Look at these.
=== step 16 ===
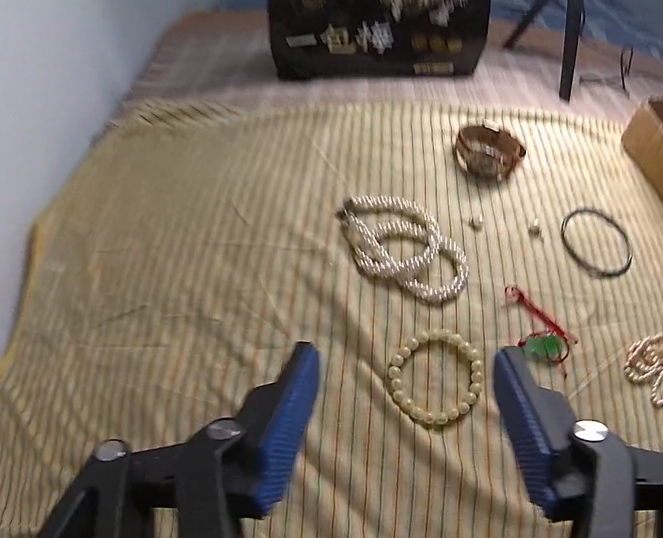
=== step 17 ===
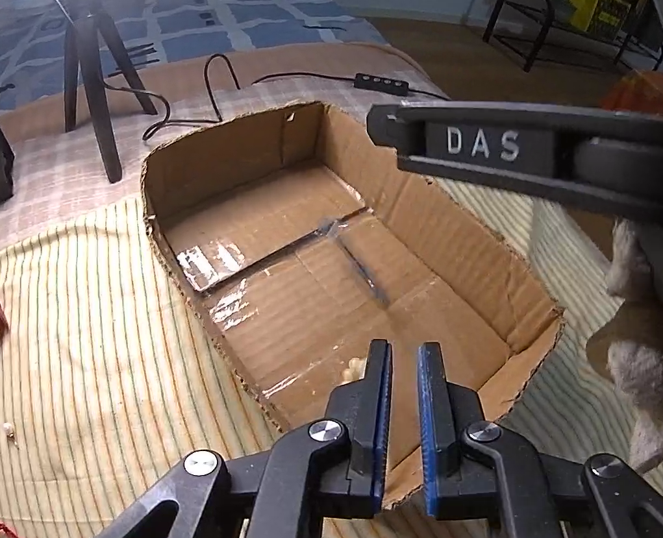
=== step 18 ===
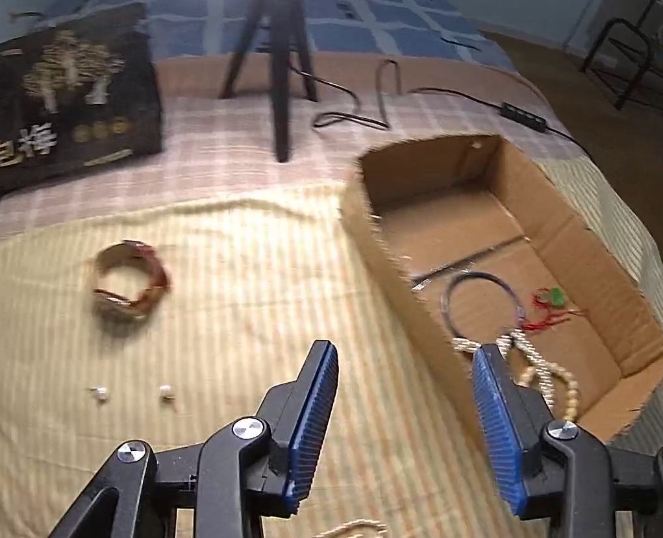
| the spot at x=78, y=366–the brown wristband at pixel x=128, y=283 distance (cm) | 7.4 |
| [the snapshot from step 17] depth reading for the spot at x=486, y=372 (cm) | 25.0 |
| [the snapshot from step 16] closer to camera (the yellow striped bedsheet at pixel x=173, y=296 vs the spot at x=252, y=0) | yellow striped bedsheet at pixel x=173, y=296 |
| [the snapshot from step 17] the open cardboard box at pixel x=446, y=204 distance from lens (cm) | 26.7 |
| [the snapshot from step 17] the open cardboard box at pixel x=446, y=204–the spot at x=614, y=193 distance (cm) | 21.2 |
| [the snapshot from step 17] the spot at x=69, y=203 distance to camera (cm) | 30.3 |
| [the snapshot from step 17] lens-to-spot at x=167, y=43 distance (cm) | 54.3 |
